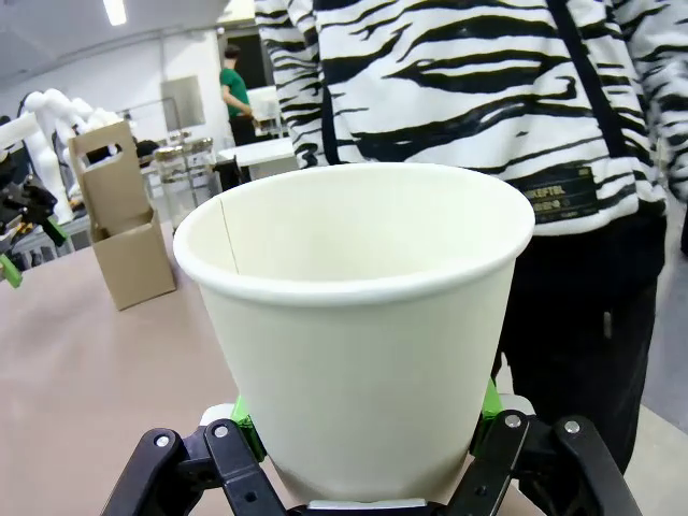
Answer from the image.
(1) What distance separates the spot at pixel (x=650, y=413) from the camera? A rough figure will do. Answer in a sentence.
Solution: I'd estimate 41 inches.
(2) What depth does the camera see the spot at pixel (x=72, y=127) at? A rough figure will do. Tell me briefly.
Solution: Approximately 70 inches.
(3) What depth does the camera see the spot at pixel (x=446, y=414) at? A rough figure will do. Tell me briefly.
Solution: About 3 inches.
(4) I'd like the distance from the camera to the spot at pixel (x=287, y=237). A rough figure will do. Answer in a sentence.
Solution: It's about 5 inches away.
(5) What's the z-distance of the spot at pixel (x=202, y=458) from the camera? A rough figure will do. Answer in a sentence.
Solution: The depth is 4 inches.
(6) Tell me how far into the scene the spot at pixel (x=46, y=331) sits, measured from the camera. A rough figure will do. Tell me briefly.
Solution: Roughly 16 inches from the viewpoint.
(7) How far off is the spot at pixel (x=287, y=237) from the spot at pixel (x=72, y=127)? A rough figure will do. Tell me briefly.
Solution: Close to 94 inches.
